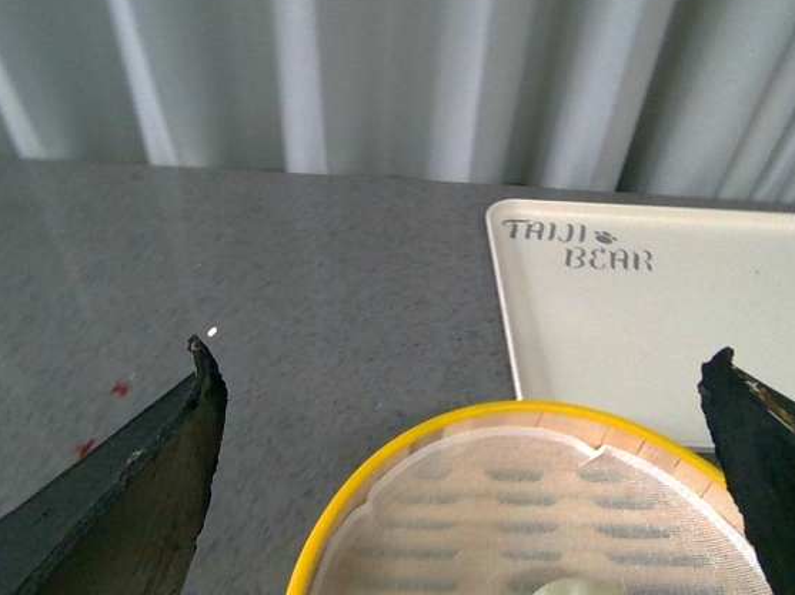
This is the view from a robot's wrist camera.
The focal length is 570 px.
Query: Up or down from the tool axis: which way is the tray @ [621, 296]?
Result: Down.
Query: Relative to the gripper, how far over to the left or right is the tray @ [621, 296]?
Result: Right by 17.6cm.
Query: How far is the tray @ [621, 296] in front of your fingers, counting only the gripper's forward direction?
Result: 32.9cm.
